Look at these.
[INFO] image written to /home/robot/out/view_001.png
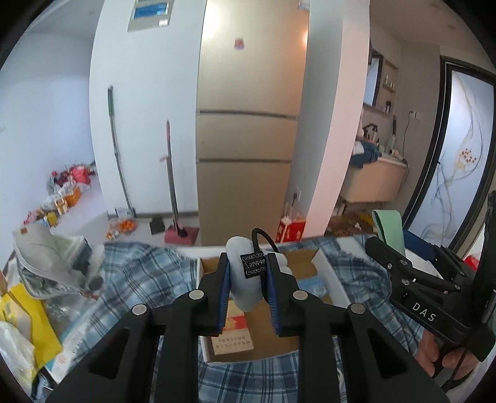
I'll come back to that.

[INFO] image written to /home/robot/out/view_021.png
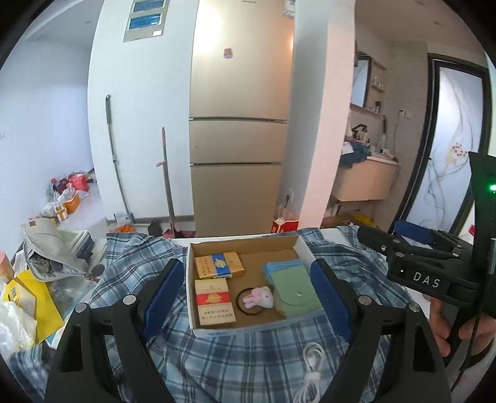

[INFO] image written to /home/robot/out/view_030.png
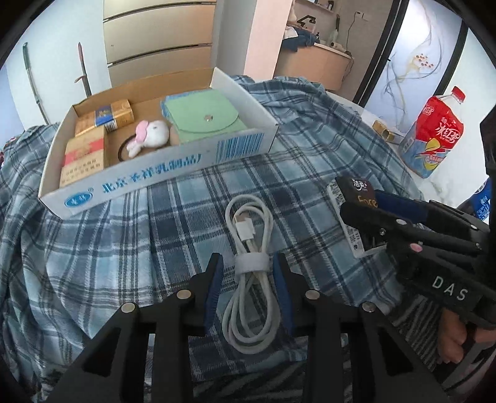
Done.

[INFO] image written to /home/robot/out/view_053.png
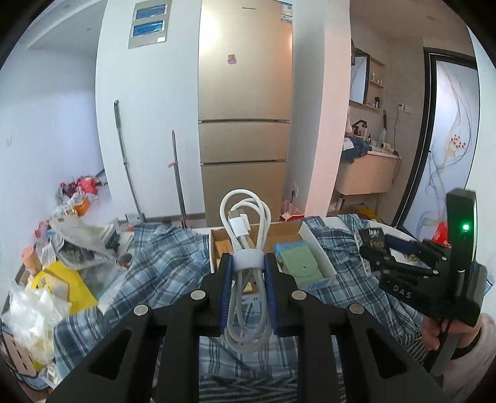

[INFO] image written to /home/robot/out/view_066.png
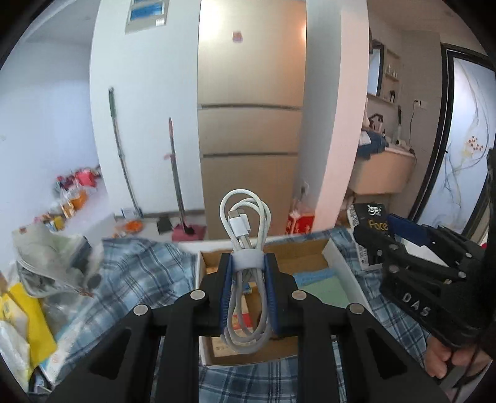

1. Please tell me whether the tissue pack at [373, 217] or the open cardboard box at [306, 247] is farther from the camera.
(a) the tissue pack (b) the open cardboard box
b
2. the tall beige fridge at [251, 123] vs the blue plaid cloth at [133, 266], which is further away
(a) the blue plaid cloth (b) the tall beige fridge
b
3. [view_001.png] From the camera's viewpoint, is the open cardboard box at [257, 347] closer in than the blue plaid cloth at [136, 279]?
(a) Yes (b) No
a
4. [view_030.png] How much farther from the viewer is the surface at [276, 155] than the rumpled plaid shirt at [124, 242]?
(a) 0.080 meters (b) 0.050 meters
a
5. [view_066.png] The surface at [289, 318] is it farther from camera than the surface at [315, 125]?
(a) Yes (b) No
b
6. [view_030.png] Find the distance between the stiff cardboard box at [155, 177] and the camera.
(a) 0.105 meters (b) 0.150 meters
b
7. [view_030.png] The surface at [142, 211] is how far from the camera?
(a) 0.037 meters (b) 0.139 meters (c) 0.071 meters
b
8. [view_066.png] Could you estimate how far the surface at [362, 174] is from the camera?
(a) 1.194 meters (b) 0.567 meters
a
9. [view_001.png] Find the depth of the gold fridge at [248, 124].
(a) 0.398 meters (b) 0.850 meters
b
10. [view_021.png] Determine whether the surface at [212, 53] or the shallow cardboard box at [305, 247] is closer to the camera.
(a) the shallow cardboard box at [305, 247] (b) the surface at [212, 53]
a
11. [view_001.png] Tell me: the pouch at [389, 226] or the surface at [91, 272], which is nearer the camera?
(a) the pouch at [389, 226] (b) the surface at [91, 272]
a
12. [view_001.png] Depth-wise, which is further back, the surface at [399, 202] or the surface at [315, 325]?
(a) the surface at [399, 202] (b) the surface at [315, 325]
a
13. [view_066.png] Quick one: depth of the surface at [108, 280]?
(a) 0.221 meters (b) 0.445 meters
a
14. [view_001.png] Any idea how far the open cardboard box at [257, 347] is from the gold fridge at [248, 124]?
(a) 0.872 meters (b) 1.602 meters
a
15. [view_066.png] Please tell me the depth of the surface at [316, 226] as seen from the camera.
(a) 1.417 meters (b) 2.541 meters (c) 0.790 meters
a
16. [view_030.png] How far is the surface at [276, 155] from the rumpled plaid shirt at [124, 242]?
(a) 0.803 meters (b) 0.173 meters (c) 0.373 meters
b
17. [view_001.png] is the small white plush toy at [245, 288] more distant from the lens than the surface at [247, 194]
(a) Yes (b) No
b
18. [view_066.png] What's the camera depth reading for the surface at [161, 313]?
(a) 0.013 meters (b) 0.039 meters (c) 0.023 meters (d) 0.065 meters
d
